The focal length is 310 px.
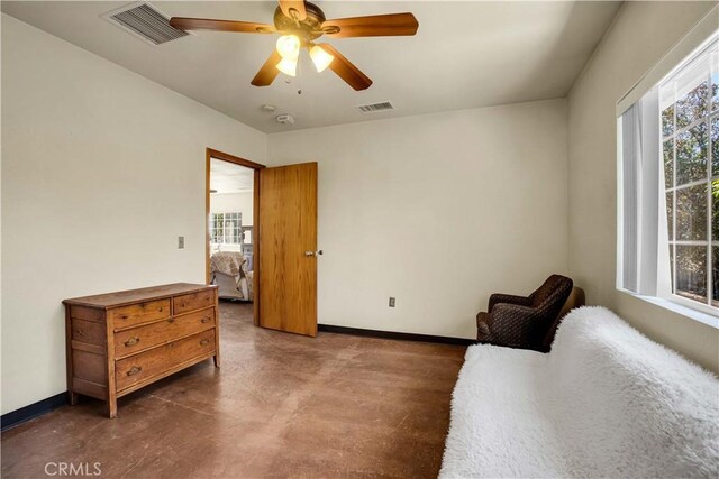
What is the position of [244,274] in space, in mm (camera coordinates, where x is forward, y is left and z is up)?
(5504, 2027, -613)

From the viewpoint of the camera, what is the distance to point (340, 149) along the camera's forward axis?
390 cm

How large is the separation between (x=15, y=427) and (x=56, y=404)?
23cm

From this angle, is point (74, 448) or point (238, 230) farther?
point (238, 230)

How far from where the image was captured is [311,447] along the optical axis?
176cm

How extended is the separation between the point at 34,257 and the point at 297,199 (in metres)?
2.34

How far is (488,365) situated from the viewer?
1.87 metres

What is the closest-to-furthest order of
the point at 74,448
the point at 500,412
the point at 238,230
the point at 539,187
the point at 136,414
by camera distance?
the point at 500,412
the point at 74,448
the point at 136,414
the point at 539,187
the point at 238,230

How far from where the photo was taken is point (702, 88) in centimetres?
131

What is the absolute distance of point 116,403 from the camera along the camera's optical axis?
2.12m

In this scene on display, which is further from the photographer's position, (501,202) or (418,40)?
(501,202)

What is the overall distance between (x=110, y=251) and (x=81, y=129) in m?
0.92

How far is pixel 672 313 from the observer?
1327 millimetres

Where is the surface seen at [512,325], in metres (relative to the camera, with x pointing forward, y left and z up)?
(2.34, -1.15, -0.65)

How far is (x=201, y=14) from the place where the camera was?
194 centimetres

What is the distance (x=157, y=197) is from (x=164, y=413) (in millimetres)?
1774

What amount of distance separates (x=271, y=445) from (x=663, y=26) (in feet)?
9.43

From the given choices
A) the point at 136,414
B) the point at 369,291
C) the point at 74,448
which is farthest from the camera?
the point at 369,291

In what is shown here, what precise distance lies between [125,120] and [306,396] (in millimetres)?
2649

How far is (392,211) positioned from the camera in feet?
12.0

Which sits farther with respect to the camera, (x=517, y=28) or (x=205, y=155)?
(x=205, y=155)

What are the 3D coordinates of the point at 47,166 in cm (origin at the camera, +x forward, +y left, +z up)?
(212, 211, 49)

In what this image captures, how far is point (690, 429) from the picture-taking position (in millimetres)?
781
